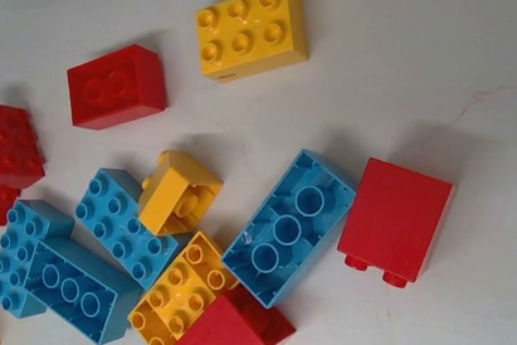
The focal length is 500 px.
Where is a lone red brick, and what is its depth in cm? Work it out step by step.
Position in the image: (394, 219)
Opposite edges: (376, 267), (413, 170)
Size in the image = sqrt((413 - 376)^2 + (267 - 170)^2) = 104 px
Real size: about 3.8 cm
Depth = focal length * real size / size in the image = 500 * 3.8 / 104 = 18.3 cm
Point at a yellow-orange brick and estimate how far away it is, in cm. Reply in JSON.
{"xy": [180, 295], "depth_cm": 23.7}
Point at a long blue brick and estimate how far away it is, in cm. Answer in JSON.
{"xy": [289, 227], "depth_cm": 21.4}
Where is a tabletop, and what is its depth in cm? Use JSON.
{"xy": [513, 45], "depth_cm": 19.3}
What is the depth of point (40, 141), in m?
0.307
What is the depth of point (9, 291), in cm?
29.0
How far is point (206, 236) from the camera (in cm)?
23.4
